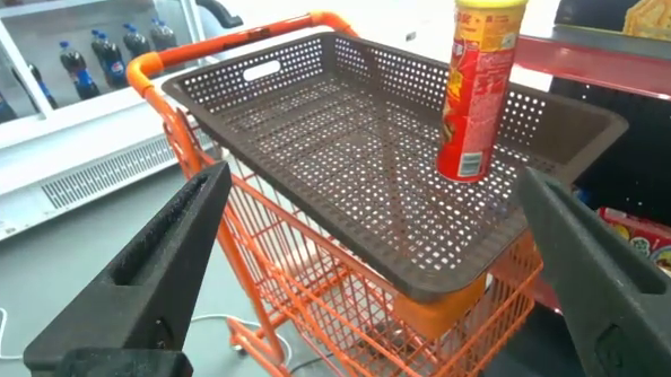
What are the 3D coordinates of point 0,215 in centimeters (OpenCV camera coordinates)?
(-123.6, 9.9, 136.9)

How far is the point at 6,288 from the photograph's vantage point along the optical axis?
132.5 cm

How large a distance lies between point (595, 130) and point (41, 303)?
64.86 inches

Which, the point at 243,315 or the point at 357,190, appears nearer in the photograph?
the point at 357,190

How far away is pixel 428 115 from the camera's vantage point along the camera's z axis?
59.6 cm

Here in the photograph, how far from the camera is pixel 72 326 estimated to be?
0.07 m

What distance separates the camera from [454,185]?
0.46m

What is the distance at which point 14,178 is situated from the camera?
1.32 metres

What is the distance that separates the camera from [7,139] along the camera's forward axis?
1.27 meters

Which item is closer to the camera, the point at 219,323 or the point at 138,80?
the point at 138,80

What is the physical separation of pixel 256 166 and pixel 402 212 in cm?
17.4

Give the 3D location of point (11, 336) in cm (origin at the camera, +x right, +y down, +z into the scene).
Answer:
(-105.2, 48.3, 119.4)

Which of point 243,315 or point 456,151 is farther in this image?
point 243,315

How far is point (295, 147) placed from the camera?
0.54 meters

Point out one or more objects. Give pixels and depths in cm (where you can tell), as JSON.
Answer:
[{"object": "brown basket", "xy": [321, 125], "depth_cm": 58.5}, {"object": "yellow lid", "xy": [491, 1]}]

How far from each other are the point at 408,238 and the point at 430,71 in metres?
0.32

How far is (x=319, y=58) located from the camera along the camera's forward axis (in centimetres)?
72.9

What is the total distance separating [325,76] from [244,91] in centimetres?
16.7
